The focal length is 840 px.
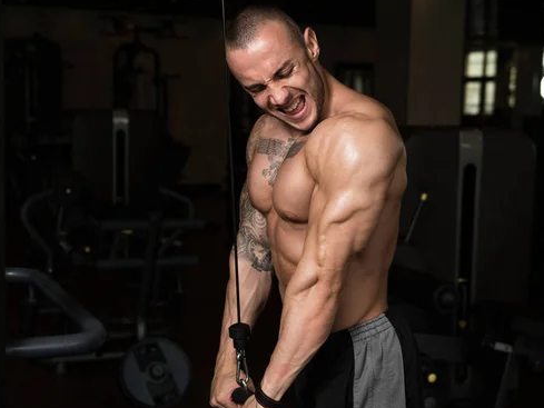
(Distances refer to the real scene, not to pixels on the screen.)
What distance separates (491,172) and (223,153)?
6.97m

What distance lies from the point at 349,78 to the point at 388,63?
4743 millimetres

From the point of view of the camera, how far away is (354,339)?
1.44m

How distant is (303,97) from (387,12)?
384cm

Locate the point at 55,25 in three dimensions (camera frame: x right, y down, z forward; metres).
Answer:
(-2.19, -1.81, 8.47)

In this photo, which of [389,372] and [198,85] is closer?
[389,372]

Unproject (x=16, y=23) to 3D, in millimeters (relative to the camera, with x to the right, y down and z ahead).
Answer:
(-2531, -1783, 8301)

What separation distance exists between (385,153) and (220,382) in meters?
0.51

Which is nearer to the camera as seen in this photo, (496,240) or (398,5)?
(496,240)

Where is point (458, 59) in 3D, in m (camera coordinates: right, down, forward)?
(1.07, -0.82, 4.74)

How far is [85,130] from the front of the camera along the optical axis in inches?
144

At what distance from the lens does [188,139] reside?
914 centimetres

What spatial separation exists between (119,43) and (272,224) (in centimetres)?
766

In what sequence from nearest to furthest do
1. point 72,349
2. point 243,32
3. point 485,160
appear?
point 72,349, point 243,32, point 485,160

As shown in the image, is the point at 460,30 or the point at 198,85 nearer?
the point at 460,30

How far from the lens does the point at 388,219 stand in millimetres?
1379

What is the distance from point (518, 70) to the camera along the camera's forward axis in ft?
22.1

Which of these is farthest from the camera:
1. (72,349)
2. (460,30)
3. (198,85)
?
(198,85)

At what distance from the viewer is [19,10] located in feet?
27.3

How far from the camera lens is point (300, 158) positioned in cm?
134

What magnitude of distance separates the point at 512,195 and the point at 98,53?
6.78 meters

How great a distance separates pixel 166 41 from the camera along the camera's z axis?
350 inches

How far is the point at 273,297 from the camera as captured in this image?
14.7ft
